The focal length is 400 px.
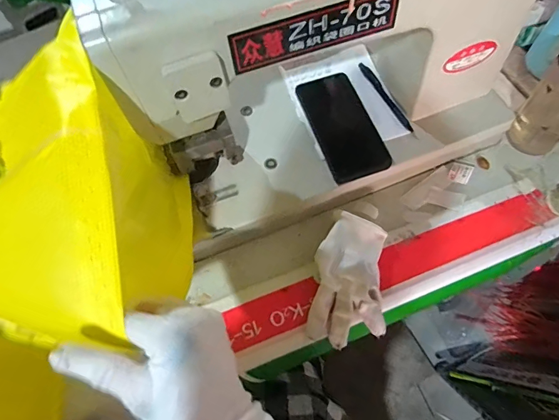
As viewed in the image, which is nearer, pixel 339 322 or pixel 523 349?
pixel 339 322

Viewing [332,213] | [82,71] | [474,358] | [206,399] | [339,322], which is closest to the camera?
[206,399]

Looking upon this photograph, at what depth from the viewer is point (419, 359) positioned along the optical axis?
3.625 ft

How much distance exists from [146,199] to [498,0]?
44.9 cm

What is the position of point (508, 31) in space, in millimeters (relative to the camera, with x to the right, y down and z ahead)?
(271, -211, 467)

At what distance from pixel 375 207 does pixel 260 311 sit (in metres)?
0.209

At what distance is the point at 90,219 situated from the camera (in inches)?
10.93

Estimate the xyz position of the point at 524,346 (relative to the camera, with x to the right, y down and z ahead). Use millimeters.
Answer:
(683, 381, 1099)

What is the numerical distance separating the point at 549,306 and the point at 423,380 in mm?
395

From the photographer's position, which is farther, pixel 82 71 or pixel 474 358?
pixel 474 358

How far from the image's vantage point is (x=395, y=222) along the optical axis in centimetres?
53.6

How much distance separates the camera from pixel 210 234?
492 mm

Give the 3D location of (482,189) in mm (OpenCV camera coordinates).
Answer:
(282, -29, 548)

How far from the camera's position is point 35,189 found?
0.931 ft

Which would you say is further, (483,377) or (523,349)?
(523,349)

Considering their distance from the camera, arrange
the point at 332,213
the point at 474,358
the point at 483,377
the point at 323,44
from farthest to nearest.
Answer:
the point at 474,358 → the point at 483,377 → the point at 332,213 → the point at 323,44

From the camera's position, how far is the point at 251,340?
1.569 feet

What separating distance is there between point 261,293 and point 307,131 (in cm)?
22.4

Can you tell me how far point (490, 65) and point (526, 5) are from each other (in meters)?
0.073

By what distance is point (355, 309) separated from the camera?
46.8 centimetres

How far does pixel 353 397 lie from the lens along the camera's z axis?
1087 millimetres

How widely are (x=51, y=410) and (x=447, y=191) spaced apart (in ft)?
1.788

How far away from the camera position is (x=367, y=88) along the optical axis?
57.0cm
